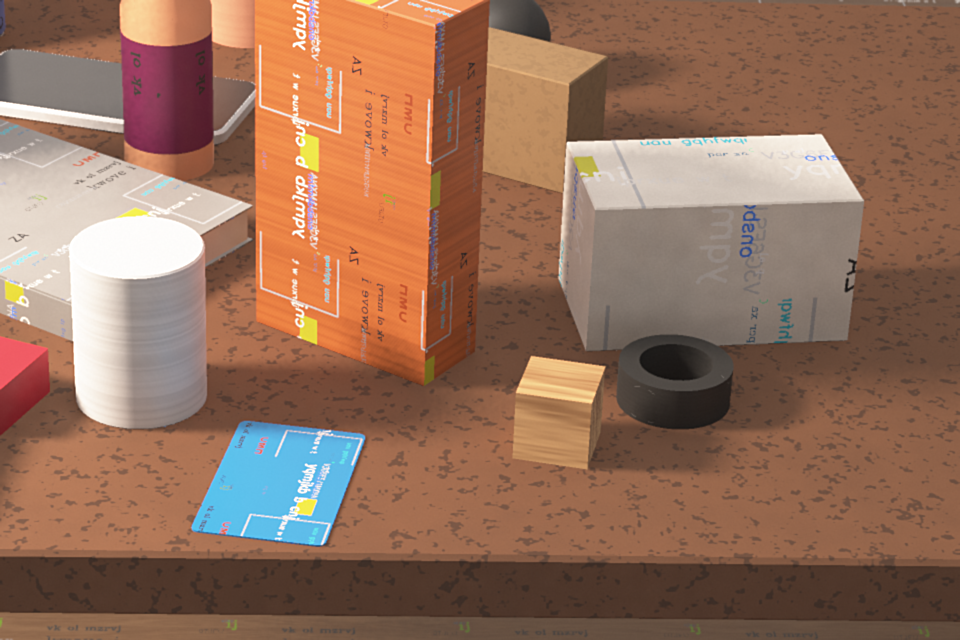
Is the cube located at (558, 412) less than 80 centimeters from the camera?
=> no
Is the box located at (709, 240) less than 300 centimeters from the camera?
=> yes
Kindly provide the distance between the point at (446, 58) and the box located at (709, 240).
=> 15.8 centimeters
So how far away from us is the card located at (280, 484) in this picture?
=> 104.8 centimeters
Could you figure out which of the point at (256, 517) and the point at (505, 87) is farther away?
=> the point at (505, 87)
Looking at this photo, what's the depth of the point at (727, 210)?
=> 113.1 centimeters
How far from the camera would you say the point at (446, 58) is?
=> 105.6 centimeters
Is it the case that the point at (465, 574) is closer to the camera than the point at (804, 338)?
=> yes
